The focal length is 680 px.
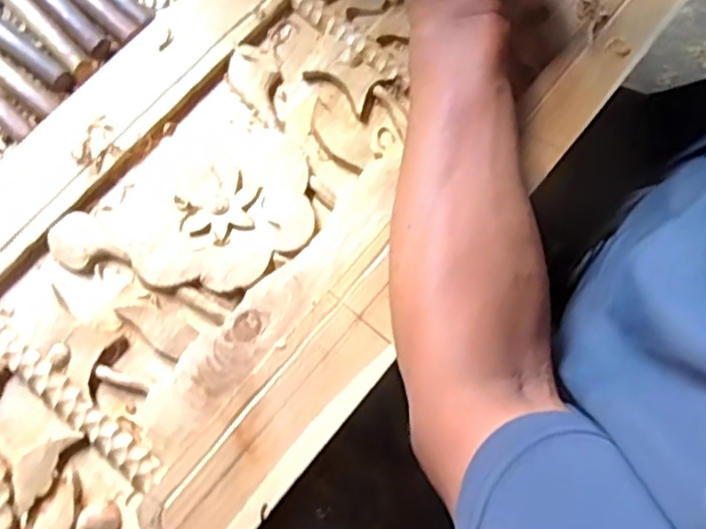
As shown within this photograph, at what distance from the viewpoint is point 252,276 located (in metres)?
0.396

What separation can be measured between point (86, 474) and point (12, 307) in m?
0.106

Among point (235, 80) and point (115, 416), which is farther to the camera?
point (235, 80)

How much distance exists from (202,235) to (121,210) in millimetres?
52

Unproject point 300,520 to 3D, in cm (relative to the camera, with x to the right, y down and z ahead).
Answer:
(-6.7, 32.7, 84.8)

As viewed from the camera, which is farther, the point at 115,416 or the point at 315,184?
the point at 315,184

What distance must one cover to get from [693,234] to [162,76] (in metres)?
0.320

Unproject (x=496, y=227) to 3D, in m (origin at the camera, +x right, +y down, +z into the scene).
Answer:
(0.073, -0.019, 0.353)

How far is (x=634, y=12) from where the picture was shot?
1.568 ft

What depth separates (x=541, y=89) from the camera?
448mm

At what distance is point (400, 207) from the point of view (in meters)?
0.376

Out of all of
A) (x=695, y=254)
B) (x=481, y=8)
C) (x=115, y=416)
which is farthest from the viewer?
(x=481, y=8)

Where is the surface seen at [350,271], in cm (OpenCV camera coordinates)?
(-0.2, 0.5, 40.2)

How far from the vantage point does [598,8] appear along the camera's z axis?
0.476m

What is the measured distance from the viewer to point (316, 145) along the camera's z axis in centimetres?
43.2

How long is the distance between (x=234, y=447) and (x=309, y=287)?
3.96 inches

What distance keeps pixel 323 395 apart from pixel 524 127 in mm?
212

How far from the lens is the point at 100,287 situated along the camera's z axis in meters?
0.390

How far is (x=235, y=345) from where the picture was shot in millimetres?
382

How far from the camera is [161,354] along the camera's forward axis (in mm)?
380

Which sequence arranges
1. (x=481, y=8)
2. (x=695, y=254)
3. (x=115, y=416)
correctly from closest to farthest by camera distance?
(x=695, y=254)
(x=115, y=416)
(x=481, y=8)

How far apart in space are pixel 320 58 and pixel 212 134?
0.088 m

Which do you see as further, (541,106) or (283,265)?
(541,106)
